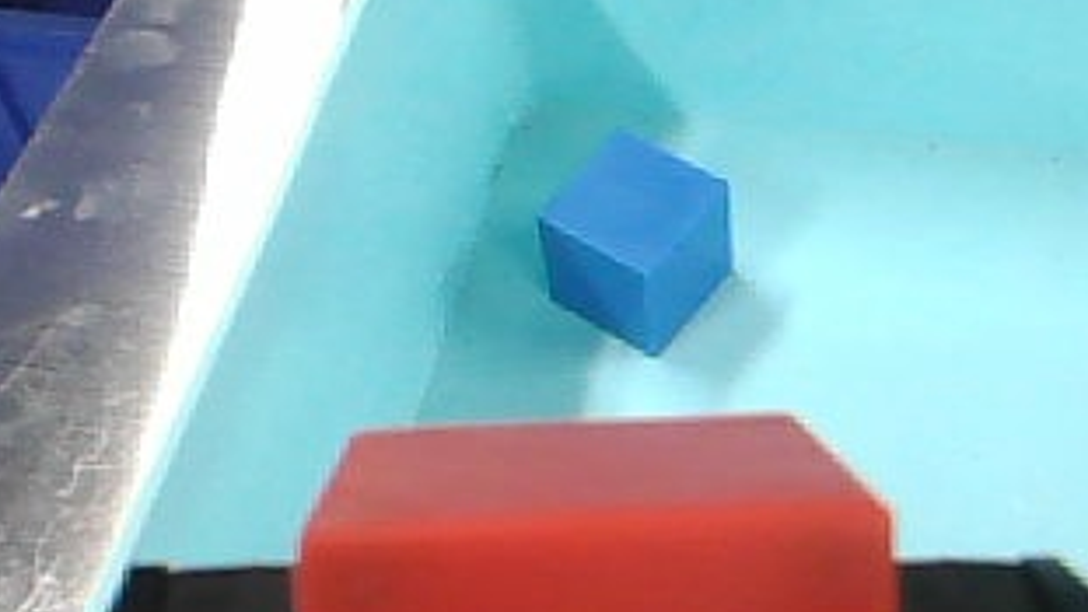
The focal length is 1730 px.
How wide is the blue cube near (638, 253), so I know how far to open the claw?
roughly 0.047 metres
